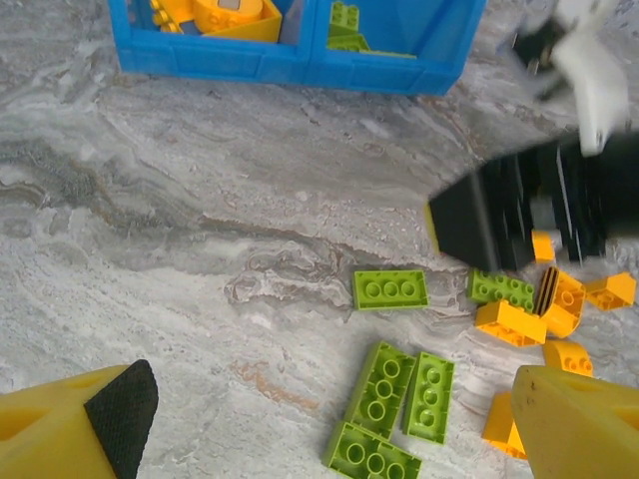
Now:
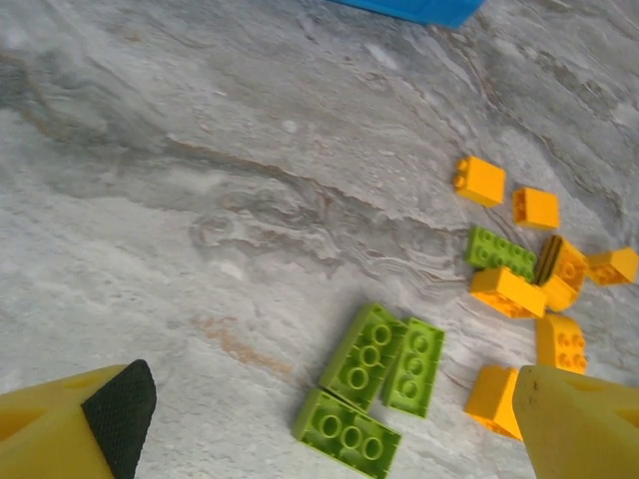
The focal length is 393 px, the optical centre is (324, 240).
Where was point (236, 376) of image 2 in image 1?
[270, 413]
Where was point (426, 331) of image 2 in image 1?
[437, 364]
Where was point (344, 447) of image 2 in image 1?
[371, 473]
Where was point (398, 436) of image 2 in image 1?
[419, 461]
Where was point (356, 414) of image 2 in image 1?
[379, 442]
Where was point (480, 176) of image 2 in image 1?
hidden
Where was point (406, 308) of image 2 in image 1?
[418, 344]
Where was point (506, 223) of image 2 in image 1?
hidden
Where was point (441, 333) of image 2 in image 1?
[451, 365]
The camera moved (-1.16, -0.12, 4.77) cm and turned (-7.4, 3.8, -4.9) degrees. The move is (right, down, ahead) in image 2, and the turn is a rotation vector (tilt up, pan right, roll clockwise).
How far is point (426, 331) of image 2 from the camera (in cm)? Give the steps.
Same point in image 1: (437, 364)
Lens distortion: small
Corrected for the turn = (437, 364) rotated by (7.4, -3.8, 4.9) degrees = (398, 316)
Disparity in x = 398 - 426 = -28 px
Pixels from centre = 398 - 324 = 74 px
Depth = (focal length · move right - pixels from centre · move ahead) / disparity = (393 · (-1.16) - 74 · 4.77) / (-28) = (-455.88 - 352.98) / (-28) = -808.86 / (-28) = 28.9 cm
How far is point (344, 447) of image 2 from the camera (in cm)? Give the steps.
Same point in image 1: (371, 473)
Lens distortion: small
Corrected for the turn = (371, 473) rotated by (7.4, -3.8, 4.9) degrees = (326, 410)
Disparity in y = 410 - 447 = -37 px
Pixels from centre = 410 - 240 = 170 px
Depth = (focal length · move down - pixels from centre · move ahead) / disparity = (393 · (-0.12) - 170 · 4.77) / (-37) = (-47.16 - 810.9) / (-37) = -858.06 / (-37) = 23.2 cm
